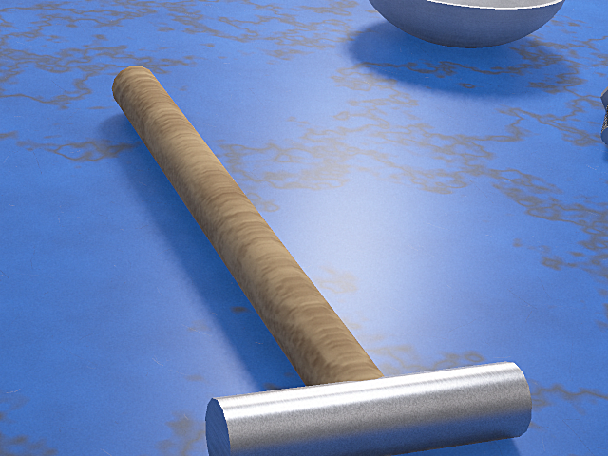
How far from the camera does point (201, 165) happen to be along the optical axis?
2.018ft

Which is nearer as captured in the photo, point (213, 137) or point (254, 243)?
point (254, 243)

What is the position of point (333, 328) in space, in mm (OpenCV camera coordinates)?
(11, 36, 492)

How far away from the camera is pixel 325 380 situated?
0.471 meters

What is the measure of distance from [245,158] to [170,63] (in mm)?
145

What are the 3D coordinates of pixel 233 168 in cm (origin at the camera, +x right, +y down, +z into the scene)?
(-3.5, -3.0, 67.9)

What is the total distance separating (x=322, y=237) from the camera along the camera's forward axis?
2.028 feet

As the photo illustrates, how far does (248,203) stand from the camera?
58.5cm

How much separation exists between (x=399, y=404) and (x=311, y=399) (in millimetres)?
31

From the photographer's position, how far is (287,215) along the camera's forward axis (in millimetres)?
636

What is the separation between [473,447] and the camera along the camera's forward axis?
47.7cm

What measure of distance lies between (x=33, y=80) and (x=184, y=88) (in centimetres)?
8.5

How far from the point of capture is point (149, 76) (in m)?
0.716

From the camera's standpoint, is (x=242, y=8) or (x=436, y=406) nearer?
(x=436, y=406)

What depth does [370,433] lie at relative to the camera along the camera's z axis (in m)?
0.449

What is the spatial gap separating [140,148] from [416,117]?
6.63 inches

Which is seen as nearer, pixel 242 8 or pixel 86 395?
pixel 86 395
